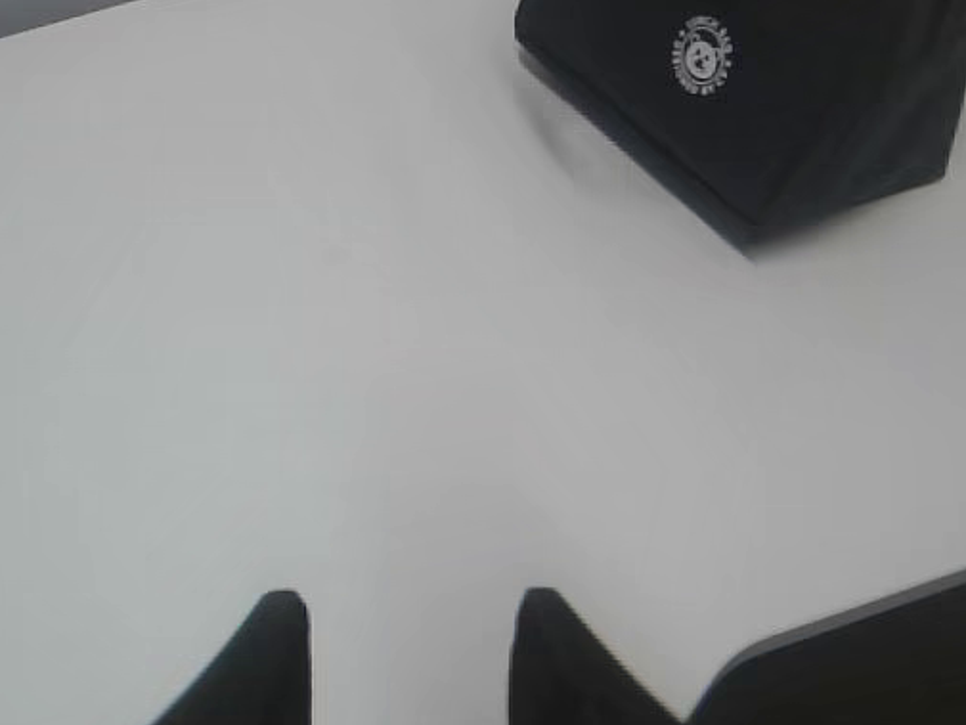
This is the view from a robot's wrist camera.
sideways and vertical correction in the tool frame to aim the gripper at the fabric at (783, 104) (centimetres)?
Move 15.9 centimetres to the right and 5.3 centimetres up.
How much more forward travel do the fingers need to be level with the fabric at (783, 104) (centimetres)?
I'd say 31.9 centimetres.
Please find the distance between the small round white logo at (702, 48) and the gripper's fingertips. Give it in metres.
The gap is 0.385 metres.
